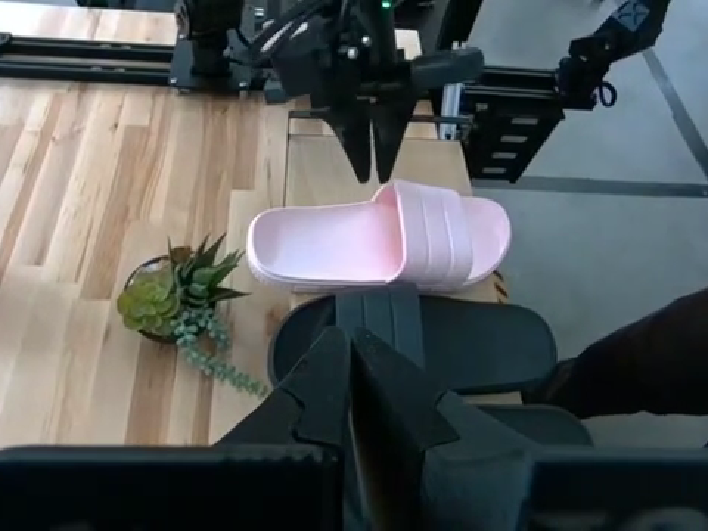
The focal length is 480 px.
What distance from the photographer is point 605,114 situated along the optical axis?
92.54 inches

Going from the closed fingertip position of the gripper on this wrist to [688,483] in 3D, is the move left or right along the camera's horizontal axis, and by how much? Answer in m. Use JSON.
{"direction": "right", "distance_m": 0.024}

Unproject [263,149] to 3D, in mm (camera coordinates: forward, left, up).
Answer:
(715, 138, 175)

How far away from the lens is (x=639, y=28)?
74.0 cm

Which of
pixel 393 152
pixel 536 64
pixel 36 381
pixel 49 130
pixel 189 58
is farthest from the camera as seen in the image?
pixel 536 64

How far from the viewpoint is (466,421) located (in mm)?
66

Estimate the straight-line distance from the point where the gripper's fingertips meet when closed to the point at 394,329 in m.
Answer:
0.285

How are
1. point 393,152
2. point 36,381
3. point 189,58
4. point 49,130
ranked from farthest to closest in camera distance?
point 189,58 > point 49,130 > point 36,381 > point 393,152

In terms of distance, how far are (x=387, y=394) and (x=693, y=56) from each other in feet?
11.105

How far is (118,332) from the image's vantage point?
54.0 centimetres

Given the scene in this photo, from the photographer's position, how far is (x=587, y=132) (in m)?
2.260

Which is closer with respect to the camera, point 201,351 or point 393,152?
point 393,152

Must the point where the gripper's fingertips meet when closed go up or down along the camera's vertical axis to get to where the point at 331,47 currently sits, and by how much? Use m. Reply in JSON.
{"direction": "up", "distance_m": 0.189}

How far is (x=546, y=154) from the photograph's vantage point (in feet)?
7.025

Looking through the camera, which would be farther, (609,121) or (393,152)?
(609,121)

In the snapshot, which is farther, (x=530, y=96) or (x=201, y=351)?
(x=530, y=96)

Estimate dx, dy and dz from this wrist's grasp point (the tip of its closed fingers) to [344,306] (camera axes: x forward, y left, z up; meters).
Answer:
(0.300, 0.010, -0.015)

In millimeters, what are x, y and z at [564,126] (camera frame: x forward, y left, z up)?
(2257, -950, 634)

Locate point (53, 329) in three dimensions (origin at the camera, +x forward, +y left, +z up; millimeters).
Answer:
(528, 352, -75)

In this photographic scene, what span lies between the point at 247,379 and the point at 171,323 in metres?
0.107

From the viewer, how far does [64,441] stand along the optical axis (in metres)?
0.471

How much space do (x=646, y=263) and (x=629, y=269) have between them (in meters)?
0.088

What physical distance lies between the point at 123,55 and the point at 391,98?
589mm

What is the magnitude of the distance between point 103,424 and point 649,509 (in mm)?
556

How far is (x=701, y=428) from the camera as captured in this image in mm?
1517

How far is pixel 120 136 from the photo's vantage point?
68.8cm

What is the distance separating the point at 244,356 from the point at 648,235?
195.4 centimetres
